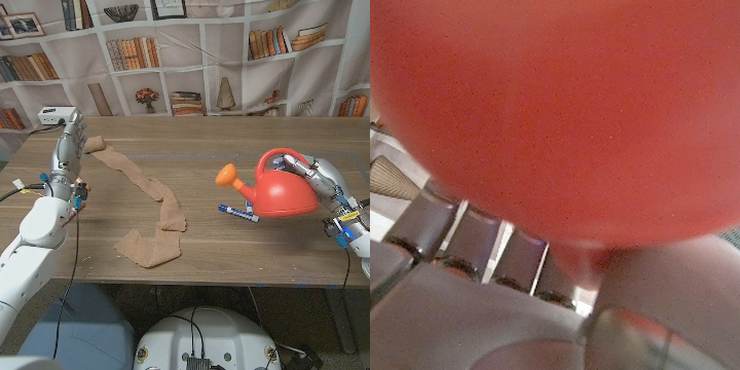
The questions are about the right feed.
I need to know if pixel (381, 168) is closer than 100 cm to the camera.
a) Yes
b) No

a)

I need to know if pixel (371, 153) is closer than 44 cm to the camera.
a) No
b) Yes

a)

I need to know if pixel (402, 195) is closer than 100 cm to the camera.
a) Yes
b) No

a)

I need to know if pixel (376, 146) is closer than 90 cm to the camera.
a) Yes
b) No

a)

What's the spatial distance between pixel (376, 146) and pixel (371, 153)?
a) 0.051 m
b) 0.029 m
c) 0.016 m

c)

